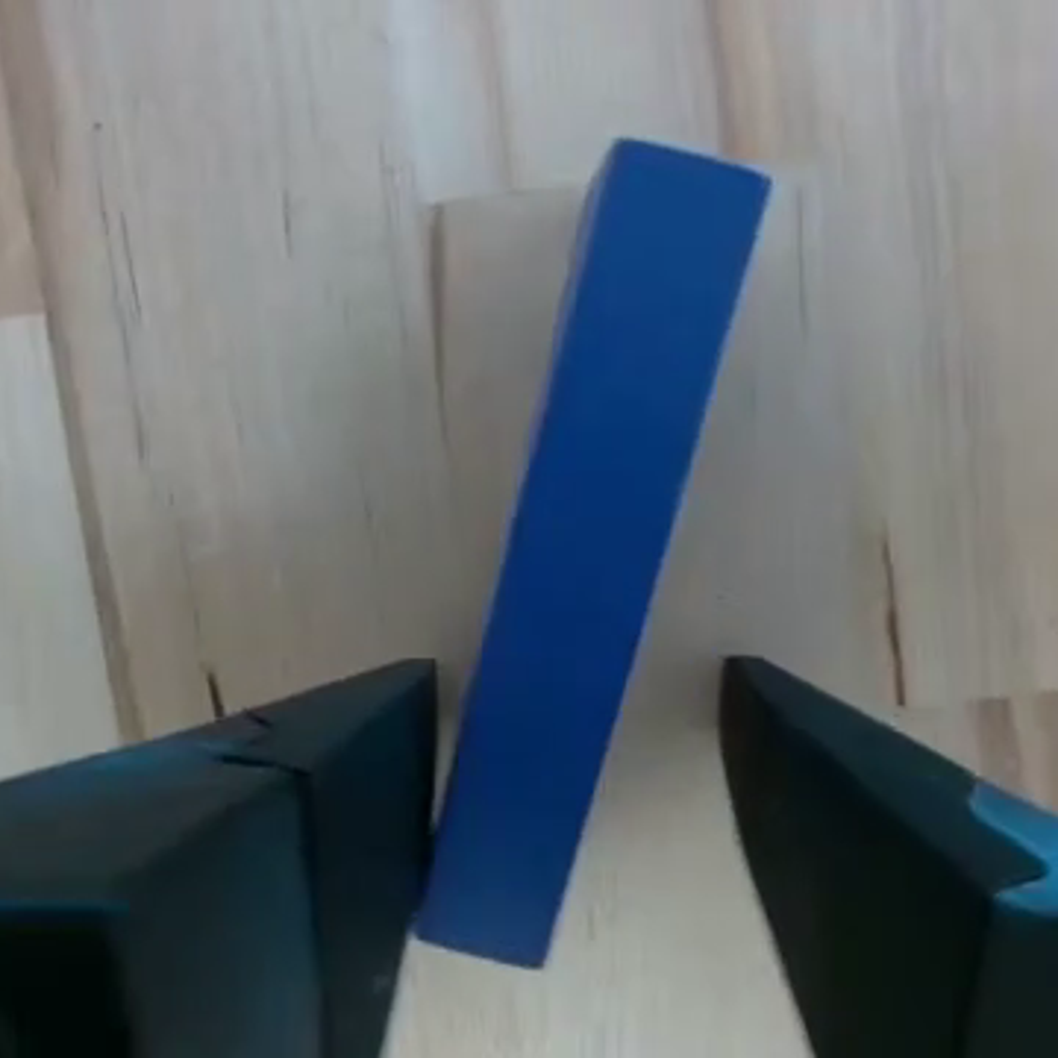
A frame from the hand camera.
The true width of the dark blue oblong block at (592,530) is 14 mm.
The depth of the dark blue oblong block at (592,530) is 86 mm.
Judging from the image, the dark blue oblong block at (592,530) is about 77 mm long.
